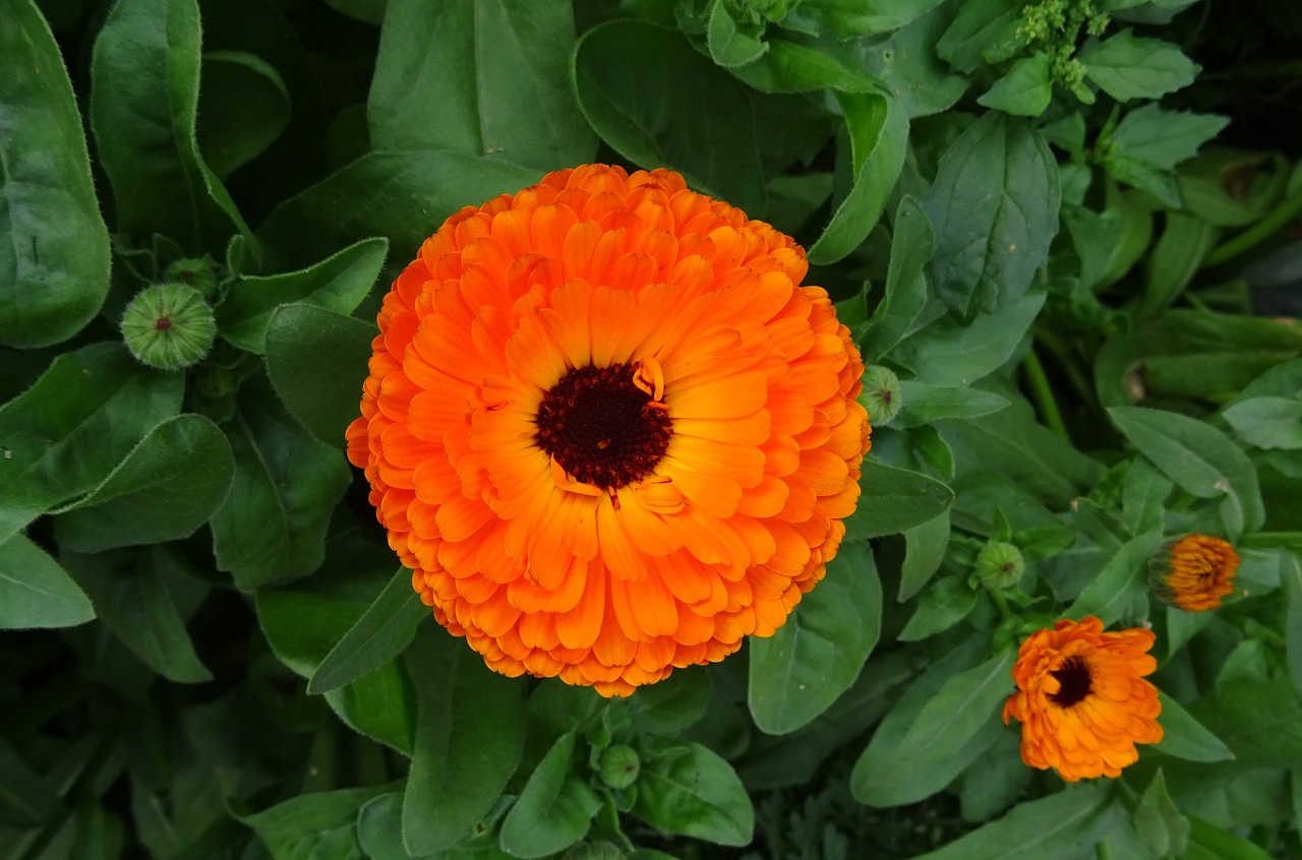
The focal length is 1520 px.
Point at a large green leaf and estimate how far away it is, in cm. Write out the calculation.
Location: (457, 742)
Opposite edges: (445, 849), (465, 642)
Size in pixels = √((465 - 445)² + (849 - 642)²) = 208 px
True size ≈ 3.3 cm
Distance from the camera = focal length × true size / size in pixels = 1520 × 3.3 / 208 = 24.1 cm
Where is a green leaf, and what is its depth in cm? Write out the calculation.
Location: (382, 202)
Opposite edges: (258, 236), (537, 171)
Size in pixels = √((537 - 258)² + (236 - 171)²) = 286 px
True size ≈ 4.3 cm
Distance from the camera = focal length × true size / size in pixels = 1520 × 4.3 / 286 = 22.9 cm
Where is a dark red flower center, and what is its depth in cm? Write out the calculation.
Location: (603, 426)
Opposite edges: (543, 398), (663, 454)
Size in pixels = √((663 - 543)² + (454 - 398)²) = 132 px
True size ≈ 1.9 cm
Distance from the camera = focal length × true size / size in pixels = 1520 × 1.9 / 132 = 21.9 cm
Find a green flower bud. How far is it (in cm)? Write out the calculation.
Location: (168, 326)
Opposite edges: (122, 323), (217, 329)
Size in pixels = √((217 - 122)² + (329 - 323)²) = 95 px
True size ≈ 1.3 cm
Distance from the camera = focal length × true size / size in pixels = 1520 × 1.3 / 95 = 20.8 cm
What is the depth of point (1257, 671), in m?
0.270
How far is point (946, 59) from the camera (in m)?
0.239
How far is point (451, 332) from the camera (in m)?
0.188
